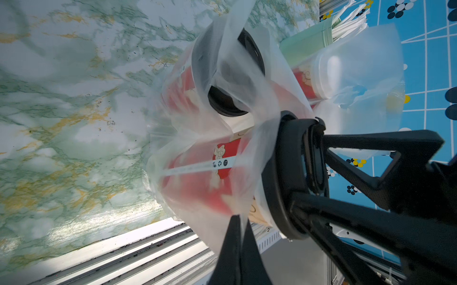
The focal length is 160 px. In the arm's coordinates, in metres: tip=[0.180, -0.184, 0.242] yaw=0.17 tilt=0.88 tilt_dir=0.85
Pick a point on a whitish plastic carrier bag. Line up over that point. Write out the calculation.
Whitish plastic carrier bag: at (210, 152)
Going straight down, the gripper lands at: (140, 172)
Offset right in the picture ≈ 0.019 m
Offset up in the picture ≈ 0.036 m
Picture right, in the arm's axes = (cos(yaw), sin(yaw)) = (cos(0.17), sin(0.17)) = (0.986, 0.169)
Picture up, in the arm's axes = (-sin(yaw), cos(yaw)) = (-0.169, 0.986)
Move = offset right × picture right + offset up × picture up = 0.019 × (0.986, 0.169) + 0.036 × (-0.169, 0.986) = (0.013, 0.039) m
New position = tip + move = (0.180, -0.184) + (0.013, 0.039) = (0.193, -0.145) m
Distance to move = √(0.013² + 0.039²) = 0.041 m
Lined up before the move (within 0.02 m)? 0.041 ≥ 0.02, so no
